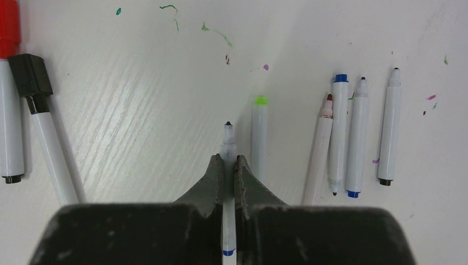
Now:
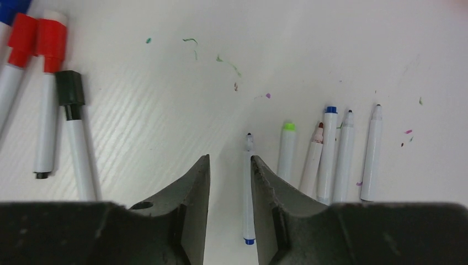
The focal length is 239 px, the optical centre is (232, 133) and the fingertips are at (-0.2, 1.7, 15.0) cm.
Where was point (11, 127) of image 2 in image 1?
out of view
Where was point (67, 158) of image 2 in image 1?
[39, 157]
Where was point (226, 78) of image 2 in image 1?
[215, 50]
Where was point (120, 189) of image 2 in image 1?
[105, 187]
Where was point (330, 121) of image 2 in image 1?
[340, 92]
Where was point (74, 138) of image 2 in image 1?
[44, 135]
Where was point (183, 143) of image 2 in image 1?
[172, 130]
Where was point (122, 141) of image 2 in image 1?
[102, 133]
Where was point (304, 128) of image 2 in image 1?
[310, 102]
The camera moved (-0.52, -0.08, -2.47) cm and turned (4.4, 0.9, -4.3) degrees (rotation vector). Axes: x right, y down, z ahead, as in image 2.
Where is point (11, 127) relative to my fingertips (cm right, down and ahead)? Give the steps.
Same point in image 1: out of view, so can't triangulate
Estimated depth ~ 16.4 cm
Right of the camera = (x - centre x) * depth / focal length = (11 - 232) * 16.4 / 239 = -15.2 cm
Down from the camera = (y - centre y) * depth / focal length = (127 - 133) * 16.4 / 239 = -0.4 cm
Offset = (right, down, depth) - fingertips = (-15.2, -0.4, 16.4) - (-0.2, 1.7, 15.0) = (-15.0, -2.1, 1.4) cm
Between the fingers? no
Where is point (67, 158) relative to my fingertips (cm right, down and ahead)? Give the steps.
Same point in image 1: (39, 157)
Lens distortion: small
Corrected for the turn = (39, 157) rotated by (-4.4, -0.9, 4.3) degrees = (29, 161)
Disparity in x = 29 - 67 = -38 px
Pixels from centre = 29 - 232 = -203 px
Depth = (focal length * move right - pixels from centre * move ahead) / disparity = (239 * (-0.52) - (-203) * (-2.47)) / (-38) = (-124.28 - 501.41) / (-38) = -625.69 / (-38) = 16.5 cm
Right of the camera ~ -11.6 cm
Down from the camera ~ 1.7 cm
Offset = (right, down, depth) - fingertips = (-11.6, 1.7, 16.5) - (-0.2, 1.7, 15.0) = (-11.4, 0.0, 1.5) cm
Between the fingers? no
